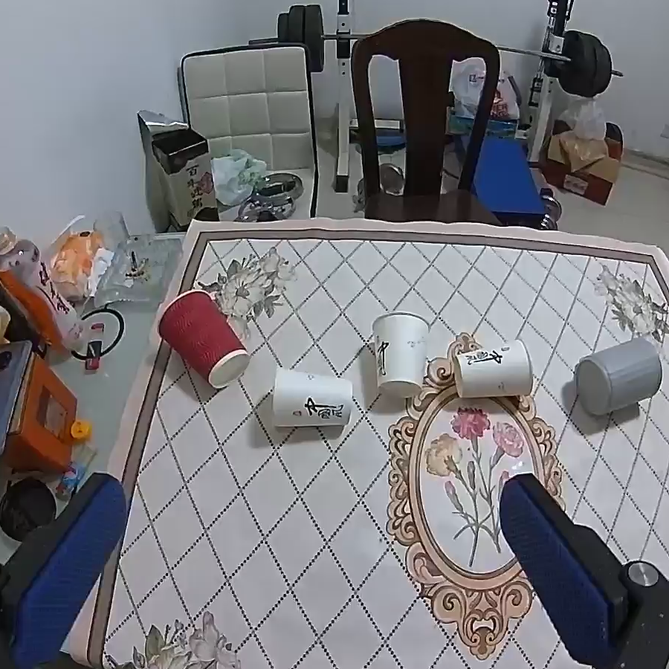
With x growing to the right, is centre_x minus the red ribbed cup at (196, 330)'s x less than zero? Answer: no
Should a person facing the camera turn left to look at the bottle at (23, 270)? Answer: no
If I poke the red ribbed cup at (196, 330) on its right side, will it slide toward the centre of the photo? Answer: no
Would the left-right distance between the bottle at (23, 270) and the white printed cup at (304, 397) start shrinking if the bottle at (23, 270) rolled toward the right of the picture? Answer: yes
